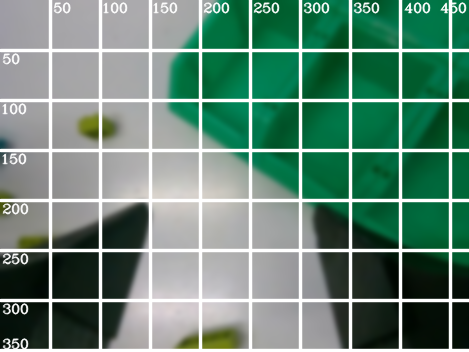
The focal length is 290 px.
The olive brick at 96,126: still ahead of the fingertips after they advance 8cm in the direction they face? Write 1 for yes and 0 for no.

1

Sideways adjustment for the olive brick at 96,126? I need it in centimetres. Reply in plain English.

To line the gripper up with the olive brick at 96,126, it needs to move 18.4cm to the left.

